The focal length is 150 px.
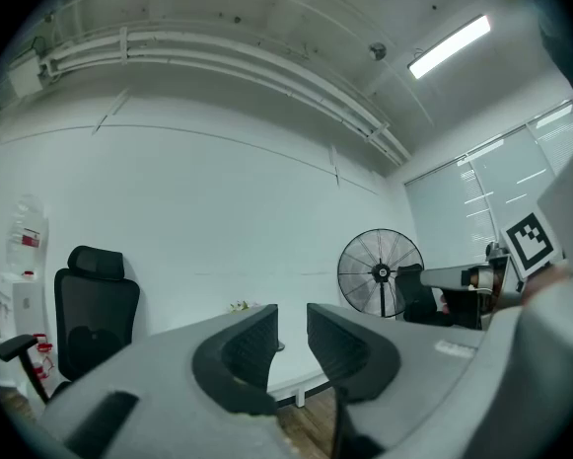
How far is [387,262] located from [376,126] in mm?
1614

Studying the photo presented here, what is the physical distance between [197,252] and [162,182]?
0.538m

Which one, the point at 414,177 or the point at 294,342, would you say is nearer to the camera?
the point at 294,342

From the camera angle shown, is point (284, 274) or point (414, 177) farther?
point (414, 177)

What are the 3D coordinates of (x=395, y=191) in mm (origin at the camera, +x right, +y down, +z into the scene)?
(1827, -657, 2130)

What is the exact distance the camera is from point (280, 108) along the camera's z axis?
158.2cm

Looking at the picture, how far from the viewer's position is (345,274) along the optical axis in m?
1.229

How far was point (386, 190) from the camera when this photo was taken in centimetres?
223.0

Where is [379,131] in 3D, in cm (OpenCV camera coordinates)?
(114.8, -123.0, 149.7)

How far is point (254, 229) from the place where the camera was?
3.357ft

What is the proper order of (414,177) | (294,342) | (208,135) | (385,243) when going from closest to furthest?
(294,342) < (208,135) < (385,243) < (414,177)

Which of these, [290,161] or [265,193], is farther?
[290,161]

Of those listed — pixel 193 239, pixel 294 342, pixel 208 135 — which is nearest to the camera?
pixel 193 239

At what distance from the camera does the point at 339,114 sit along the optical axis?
1.385 m

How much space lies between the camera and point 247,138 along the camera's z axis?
120.3 centimetres

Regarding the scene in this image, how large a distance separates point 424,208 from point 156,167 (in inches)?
124.46

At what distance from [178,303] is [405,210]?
2.901m

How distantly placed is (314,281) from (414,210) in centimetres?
206.8

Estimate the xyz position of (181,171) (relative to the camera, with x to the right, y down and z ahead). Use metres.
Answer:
(-0.726, -0.410, 0.883)

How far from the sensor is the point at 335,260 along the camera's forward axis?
1.285 meters

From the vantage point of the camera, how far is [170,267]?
0.719m

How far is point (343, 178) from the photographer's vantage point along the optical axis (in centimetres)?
168.1

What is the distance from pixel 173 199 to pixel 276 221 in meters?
0.730
